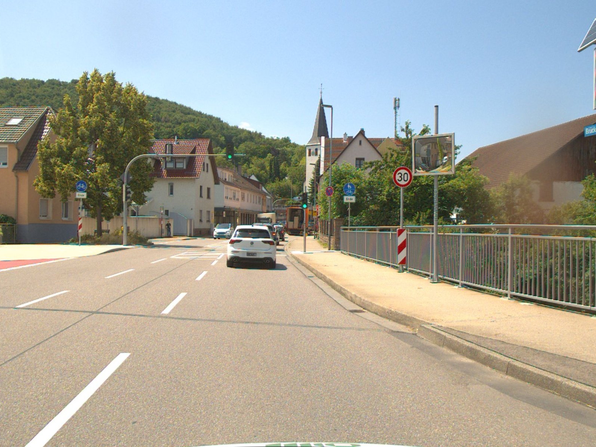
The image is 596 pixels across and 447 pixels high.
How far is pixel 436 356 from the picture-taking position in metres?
6.93

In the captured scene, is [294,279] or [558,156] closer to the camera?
[294,279]

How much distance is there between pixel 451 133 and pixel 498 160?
42.6 m

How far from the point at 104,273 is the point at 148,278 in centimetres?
205

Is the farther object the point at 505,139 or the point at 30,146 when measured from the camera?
the point at 505,139

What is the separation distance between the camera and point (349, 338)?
804cm

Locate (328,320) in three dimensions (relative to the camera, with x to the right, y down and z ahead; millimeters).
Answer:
(479, 1451, 9468)

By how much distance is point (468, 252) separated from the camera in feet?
42.3

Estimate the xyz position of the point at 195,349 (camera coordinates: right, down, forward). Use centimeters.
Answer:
(-123, 144, 717)

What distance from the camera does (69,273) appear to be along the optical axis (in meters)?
16.7

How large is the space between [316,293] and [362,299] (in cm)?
209

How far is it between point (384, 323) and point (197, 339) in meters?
3.05

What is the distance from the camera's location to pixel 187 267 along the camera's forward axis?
1990 centimetres

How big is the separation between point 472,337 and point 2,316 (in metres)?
7.07

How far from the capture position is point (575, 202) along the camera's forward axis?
119 ft

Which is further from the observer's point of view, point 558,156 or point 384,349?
point 558,156

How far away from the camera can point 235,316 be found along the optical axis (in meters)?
9.72

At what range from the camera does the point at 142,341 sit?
7.70 metres

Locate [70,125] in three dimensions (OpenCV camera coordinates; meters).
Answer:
(-14.57, -5.97, 38.15)

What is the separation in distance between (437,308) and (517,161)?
42.5 m

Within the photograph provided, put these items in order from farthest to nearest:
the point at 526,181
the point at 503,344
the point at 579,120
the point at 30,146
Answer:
the point at 579,120, the point at 30,146, the point at 526,181, the point at 503,344

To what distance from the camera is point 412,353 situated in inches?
280

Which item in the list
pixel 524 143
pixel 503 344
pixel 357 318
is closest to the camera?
pixel 503 344
